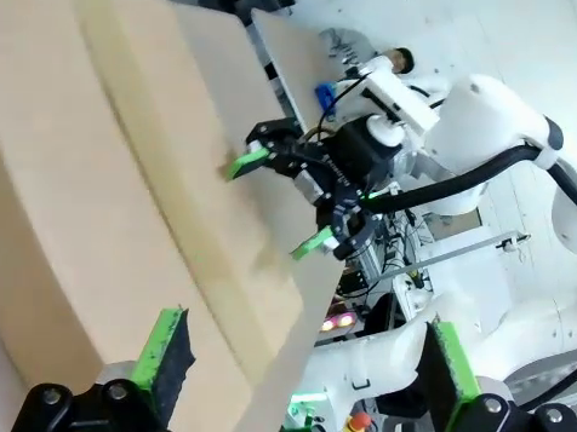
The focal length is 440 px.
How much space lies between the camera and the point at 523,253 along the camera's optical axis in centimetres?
324.7

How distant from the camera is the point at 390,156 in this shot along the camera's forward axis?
422mm

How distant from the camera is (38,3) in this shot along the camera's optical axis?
0.232m

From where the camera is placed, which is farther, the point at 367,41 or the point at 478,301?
the point at 367,41

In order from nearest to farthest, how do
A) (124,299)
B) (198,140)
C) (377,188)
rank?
(124,299)
(198,140)
(377,188)

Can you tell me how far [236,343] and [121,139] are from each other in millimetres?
168

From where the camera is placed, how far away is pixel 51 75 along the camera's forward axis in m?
0.232

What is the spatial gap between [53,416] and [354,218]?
1.178 feet

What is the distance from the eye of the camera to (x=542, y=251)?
10.495ft

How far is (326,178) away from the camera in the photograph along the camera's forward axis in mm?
418

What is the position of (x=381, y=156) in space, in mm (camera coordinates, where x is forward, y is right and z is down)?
(413, 89, -57)

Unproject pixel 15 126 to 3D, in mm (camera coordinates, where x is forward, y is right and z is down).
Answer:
(199, -145, -48)

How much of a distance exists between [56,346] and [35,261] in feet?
0.176

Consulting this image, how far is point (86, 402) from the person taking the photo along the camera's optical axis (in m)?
0.093

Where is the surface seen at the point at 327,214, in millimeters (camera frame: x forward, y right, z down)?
(400, 36, -1)

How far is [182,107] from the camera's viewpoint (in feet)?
1.178

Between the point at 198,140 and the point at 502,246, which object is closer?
the point at 198,140

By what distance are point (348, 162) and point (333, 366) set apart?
497mm

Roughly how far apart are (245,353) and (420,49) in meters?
3.138

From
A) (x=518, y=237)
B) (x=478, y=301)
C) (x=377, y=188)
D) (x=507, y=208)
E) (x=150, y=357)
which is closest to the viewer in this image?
(x=150, y=357)

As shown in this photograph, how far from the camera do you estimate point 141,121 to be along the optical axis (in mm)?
302

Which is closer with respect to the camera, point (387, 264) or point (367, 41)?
point (387, 264)

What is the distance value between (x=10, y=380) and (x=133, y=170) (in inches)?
6.68
